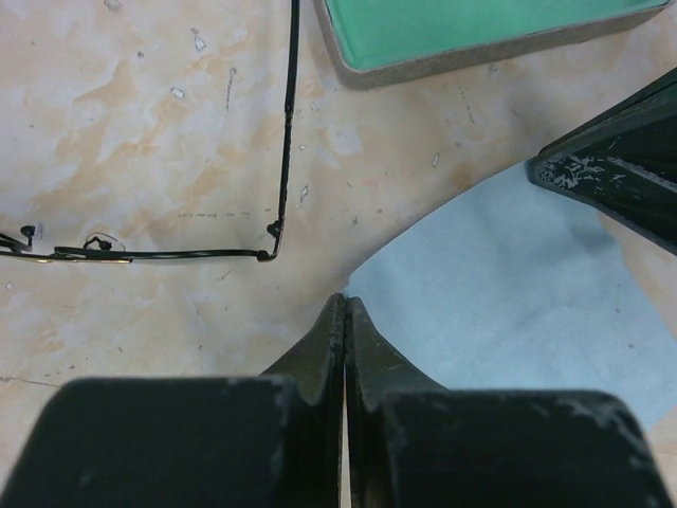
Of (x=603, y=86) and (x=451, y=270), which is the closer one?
(x=451, y=270)

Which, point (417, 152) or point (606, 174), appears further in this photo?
point (417, 152)

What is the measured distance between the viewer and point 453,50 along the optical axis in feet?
0.566

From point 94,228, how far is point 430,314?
0.464 feet

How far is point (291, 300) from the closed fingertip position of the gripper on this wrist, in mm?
32

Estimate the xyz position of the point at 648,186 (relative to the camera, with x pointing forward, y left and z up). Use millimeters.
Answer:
(138, -103, 23)

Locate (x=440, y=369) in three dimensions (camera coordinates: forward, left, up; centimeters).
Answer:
(17.1, -4.0, -4.8)

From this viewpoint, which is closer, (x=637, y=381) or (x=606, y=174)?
(x=606, y=174)

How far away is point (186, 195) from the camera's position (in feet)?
0.562

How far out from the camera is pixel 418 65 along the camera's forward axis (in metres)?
0.175

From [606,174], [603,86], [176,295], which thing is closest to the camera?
[606,174]

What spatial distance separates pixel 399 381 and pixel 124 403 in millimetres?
23

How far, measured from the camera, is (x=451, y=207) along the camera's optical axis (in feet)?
0.580

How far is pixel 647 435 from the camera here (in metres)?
0.184

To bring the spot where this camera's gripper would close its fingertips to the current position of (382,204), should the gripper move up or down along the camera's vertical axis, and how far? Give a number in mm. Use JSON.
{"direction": "up", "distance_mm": 41}

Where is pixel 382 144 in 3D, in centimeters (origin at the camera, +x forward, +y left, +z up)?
(18.2, -1.7, 4.9)

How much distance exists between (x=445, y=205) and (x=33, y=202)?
0.554 ft

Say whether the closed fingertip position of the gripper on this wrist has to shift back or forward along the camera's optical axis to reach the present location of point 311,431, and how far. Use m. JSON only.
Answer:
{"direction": "back", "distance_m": 0.102}

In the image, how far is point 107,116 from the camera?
17.0 cm

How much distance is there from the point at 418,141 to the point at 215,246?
3.91 inches

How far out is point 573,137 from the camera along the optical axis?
15.1cm

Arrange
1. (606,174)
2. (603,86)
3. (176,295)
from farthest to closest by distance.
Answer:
(603,86) → (176,295) → (606,174)

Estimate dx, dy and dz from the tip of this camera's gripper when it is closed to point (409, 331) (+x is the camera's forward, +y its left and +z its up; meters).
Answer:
(0.020, -0.026, -0.012)

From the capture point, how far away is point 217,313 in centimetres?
16.8

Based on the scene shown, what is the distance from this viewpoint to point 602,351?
0.181 meters

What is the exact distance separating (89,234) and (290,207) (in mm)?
82

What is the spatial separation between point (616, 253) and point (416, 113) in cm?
11.0
